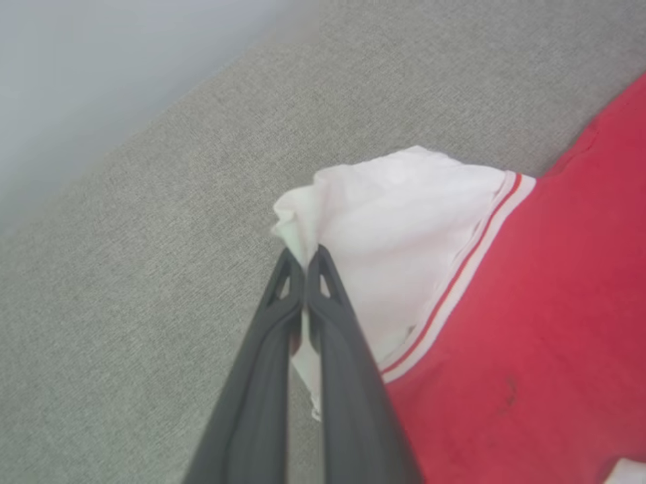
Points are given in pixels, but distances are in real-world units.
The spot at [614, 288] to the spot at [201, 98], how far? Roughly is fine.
The estimated distance from the spot at [201, 98] to the spot at [614, 288] is 32 cm.
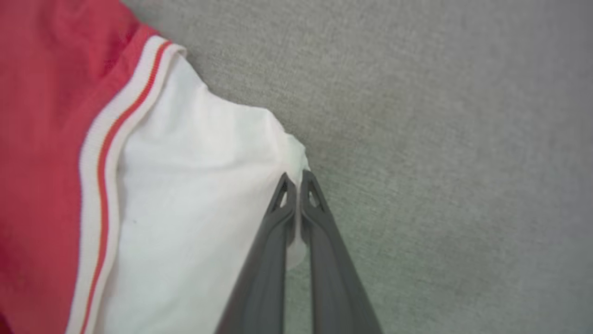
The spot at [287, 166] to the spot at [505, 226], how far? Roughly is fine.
The estimated distance from the spot at [505, 226] to the spot at [287, 166] is 13 cm.
